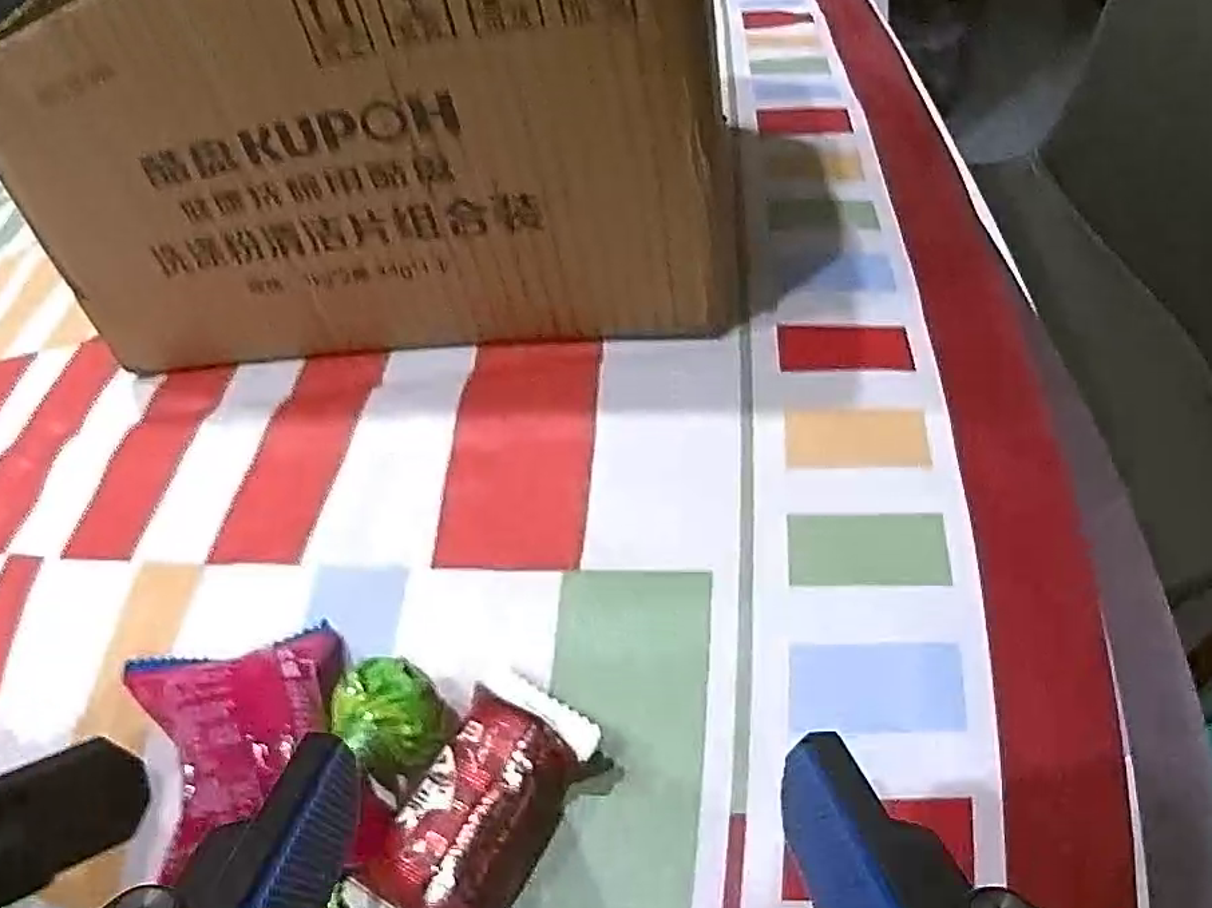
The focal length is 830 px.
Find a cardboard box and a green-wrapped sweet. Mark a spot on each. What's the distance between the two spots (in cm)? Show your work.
Cardboard box: at (412, 92), depth ≈ 18.4 cm
Green-wrapped sweet: at (391, 714), depth ≈ 16.7 cm
Gap across the image ≈ 14.8 cm
Depth gap = 18.4 - 16.7 = 1.7 cm
Straight-line distance = sqrt(gap across the image^2 + depth gap^2) = sqrt(14.8^2 + 1.7^2) = 14.9 cm
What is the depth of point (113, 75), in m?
0.179
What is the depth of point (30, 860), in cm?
9.4
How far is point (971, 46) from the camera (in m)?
1.874
